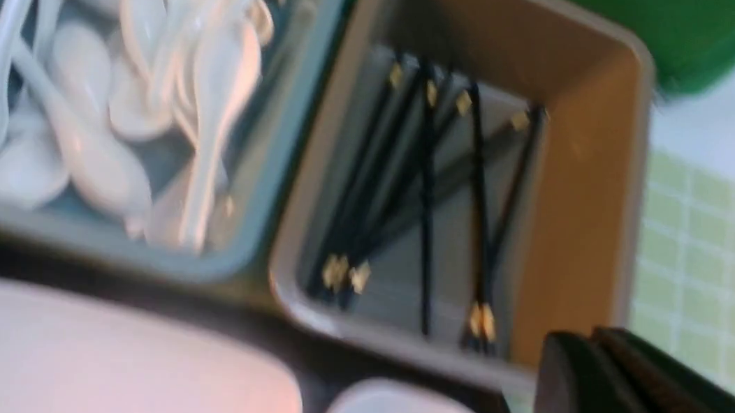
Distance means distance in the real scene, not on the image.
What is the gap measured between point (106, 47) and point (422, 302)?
26.6 cm

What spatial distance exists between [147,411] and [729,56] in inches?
19.30

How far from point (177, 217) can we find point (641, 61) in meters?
0.33

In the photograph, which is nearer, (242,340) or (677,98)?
(242,340)

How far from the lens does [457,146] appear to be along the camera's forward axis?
1.622 ft

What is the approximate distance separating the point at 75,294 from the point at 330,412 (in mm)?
167

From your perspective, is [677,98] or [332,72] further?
[677,98]

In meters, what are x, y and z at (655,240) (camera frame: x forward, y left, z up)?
(0.526, -0.236, -0.028)

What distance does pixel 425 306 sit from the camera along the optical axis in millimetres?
447

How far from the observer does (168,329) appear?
14.80 inches

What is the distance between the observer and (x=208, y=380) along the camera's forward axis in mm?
377

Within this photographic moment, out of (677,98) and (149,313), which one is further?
(677,98)

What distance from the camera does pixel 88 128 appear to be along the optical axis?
1.193 feet

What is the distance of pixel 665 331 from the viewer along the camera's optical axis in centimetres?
50.1

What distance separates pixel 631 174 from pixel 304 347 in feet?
0.81

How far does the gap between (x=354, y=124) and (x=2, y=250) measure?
24.3cm

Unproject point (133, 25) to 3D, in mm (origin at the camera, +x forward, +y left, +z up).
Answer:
(382, 141, 109)

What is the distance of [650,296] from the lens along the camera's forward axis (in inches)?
19.95

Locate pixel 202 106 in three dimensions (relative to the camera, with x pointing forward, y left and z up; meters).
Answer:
(0.369, 0.096, 0.058)

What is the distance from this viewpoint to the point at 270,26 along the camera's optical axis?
1.326 ft

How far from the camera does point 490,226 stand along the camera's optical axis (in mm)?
481
